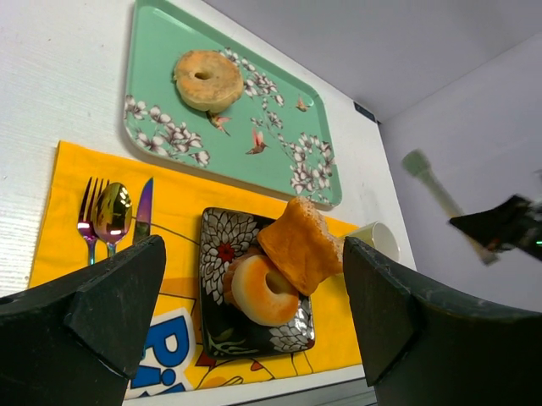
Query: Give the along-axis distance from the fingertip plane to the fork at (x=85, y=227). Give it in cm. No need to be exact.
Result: Approx. 12 centimetres
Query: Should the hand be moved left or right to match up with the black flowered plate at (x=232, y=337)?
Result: Left
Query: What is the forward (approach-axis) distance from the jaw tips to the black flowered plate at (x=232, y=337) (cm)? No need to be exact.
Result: Approx. 5 centimetres
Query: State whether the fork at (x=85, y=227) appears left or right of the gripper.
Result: Left
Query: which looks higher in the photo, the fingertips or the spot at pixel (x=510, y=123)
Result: The spot at pixel (x=510, y=123)
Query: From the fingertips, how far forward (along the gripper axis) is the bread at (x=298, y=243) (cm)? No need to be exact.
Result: Approx. 14 centimetres
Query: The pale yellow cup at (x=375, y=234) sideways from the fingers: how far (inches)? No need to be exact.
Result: Right: 7 inches
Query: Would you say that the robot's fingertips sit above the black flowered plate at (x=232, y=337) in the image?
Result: Yes
